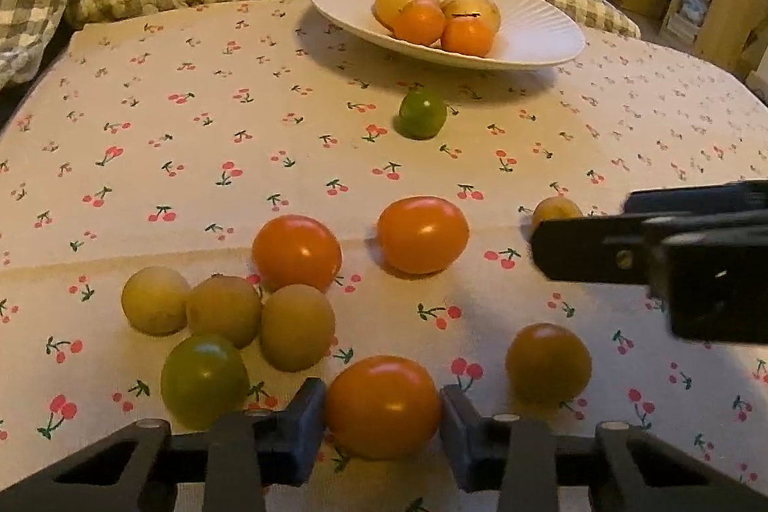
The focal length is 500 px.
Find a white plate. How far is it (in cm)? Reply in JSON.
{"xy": [537, 36], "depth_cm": 34.9}
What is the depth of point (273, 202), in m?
0.230
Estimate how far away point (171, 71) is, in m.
0.306
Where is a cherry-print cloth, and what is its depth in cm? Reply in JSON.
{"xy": [172, 132], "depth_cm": 26.0}
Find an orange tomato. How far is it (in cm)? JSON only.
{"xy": [383, 405], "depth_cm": 13.1}
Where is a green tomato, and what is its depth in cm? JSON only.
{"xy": [202, 378], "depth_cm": 14.7}
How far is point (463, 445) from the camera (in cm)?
10.7
